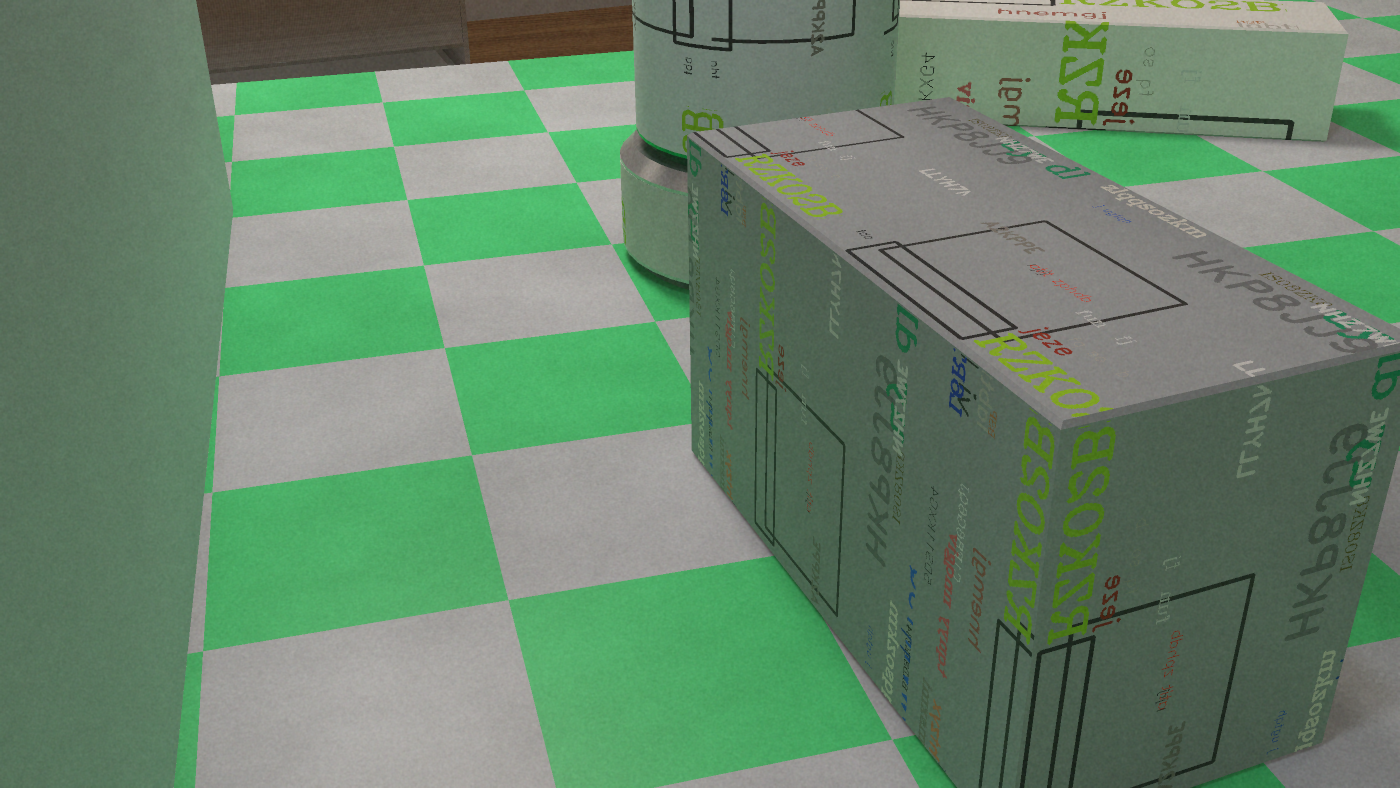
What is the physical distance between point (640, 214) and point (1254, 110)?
0.813 ft

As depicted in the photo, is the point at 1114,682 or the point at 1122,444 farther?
the point at 1114,682

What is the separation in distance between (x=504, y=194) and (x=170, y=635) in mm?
252

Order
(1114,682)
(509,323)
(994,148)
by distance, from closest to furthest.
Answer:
(1114,682), (994,148), (509,323)

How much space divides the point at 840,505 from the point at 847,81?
0.160 metres

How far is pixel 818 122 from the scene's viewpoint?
11.49 inches

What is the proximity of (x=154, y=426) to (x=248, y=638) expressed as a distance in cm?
4.3

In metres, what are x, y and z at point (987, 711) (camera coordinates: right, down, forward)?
(0.044, 0.048, 0.214)

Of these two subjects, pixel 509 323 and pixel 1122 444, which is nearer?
pixel 1122 444

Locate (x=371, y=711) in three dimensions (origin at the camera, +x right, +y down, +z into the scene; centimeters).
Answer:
(-5.7, 5.6, 24.8)

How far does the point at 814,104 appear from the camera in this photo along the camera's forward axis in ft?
1.219

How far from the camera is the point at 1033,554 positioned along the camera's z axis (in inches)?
7.62

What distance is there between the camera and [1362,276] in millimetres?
407

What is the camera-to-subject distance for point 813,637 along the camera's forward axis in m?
0.265

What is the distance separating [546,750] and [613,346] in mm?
152

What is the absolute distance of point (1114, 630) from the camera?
0.203m

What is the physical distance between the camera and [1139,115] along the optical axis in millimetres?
519

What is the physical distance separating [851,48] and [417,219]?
0.159 metres

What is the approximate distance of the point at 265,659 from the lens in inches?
10.26

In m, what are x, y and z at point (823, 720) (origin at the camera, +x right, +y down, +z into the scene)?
(0.021, 0.056, 0.244)

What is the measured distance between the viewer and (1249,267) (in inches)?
8.83

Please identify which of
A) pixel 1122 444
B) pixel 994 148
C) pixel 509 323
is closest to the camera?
pixel 1122 444
